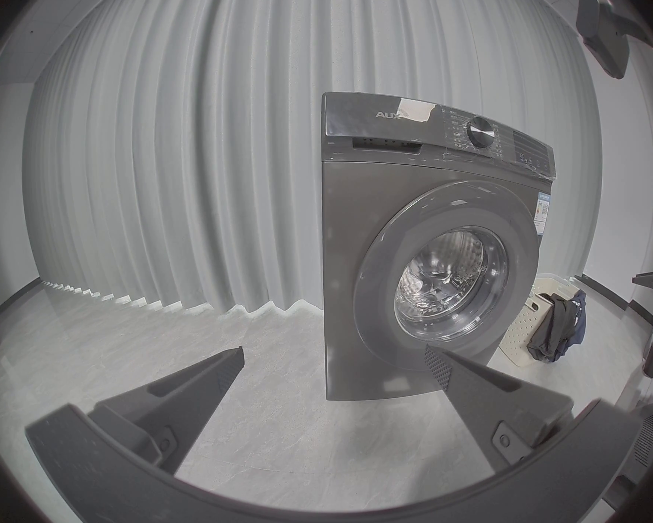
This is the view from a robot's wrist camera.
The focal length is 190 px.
**Is the spot at pixel (172, 236) out past 600 mm from the camera? Reply YES or NO.**
YES

**Distance to the pleated grey curtain at (161, 177) exceeds distance to the spot at pixel (450, 213) by how much? Measure in millimetres. Tell me briefly.**
421 mm behind.

**Estimate the distance between the camera and the spot at pixel (303, 258). Measure in millimetres. Answer in a sentence.**
It's 940 mm away.

**how far the pleated grey curtain at (161, 177) from the spot at pixel (365, 191)
Measure in millimetres. Tell me briefly.**
About 1018 mm.

